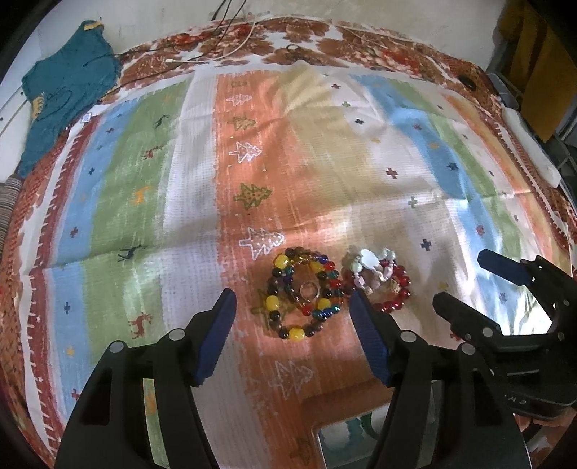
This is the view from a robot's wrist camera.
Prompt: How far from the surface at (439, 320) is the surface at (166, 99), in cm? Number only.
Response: 55.5

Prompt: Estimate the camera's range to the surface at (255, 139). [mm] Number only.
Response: 279

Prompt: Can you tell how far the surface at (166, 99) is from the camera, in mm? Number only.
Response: 316

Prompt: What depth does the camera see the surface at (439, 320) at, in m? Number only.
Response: 0.194

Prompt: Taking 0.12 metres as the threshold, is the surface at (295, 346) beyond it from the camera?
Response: yes

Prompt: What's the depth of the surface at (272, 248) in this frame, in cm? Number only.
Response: 21.1

